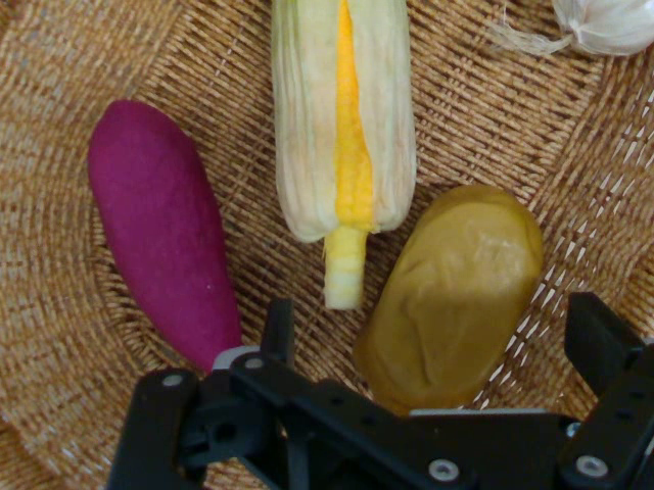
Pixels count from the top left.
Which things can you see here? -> I can see a purple sweet potato or similar vegetable, a corn cob in its husk, a yellow-brown potato-like item, part of a white garlic bulb, a woven basket and a black gripper.
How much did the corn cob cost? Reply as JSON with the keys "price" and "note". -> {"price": null, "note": "The photo doesn't show what the corn cob cost, so I can't tell."}
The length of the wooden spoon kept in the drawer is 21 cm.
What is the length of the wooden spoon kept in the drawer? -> The wooden spoon kept in the drawer is 21 cm long.
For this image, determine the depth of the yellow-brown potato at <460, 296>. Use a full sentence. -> Relative to the camera, the yellow-brown potato at <460, 296> sits at a depth of 0.210m.
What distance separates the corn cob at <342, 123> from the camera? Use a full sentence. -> Measured from the camera, the corn cob at <342, 123> is 0.222m away.
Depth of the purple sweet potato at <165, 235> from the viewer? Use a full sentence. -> The camera depth at the purple sweet potato at <165, 235> is 0.236m.
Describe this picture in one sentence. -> A black gripper reaches in over a woven basket that holds several vegetables, some of which look like toy or imitation ones.
